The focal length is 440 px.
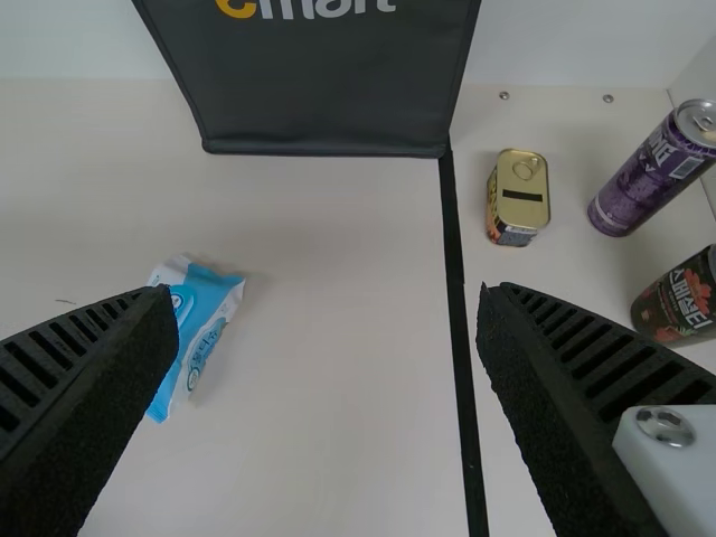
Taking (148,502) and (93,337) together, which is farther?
(148,502)

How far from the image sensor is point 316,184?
20.45 inches

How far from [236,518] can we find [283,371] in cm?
13.0

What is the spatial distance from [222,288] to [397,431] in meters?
0.213

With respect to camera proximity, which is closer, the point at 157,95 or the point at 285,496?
the point at 285,496

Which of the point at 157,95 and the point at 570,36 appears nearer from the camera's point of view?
the point at 570,36

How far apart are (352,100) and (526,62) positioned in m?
0.261

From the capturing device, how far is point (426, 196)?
1.693 ft

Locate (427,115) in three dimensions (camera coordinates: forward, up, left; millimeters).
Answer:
(486, 168, -76)

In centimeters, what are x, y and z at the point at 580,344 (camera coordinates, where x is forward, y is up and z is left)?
(8.6, -1.5, -4.3)

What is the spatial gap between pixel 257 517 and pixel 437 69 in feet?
1.460

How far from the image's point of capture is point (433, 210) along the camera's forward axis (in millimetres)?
507

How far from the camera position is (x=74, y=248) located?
1.568ft

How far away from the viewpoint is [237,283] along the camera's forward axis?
0.433 meters

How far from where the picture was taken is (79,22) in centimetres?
51.7

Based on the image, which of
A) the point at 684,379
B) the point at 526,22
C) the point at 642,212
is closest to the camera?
the point at 684,379

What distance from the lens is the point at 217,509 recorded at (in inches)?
14.79

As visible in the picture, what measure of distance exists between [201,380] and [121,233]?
197 millimetres

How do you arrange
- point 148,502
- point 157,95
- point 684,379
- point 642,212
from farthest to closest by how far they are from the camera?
point 157,95 > point 642,212 > point 148,502 > point 684,379

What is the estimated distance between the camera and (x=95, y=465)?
7.7 cm

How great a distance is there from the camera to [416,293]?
1.523 feet

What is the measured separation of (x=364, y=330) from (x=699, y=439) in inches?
15.40

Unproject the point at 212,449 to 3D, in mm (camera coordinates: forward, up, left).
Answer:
(396, -164, 133)
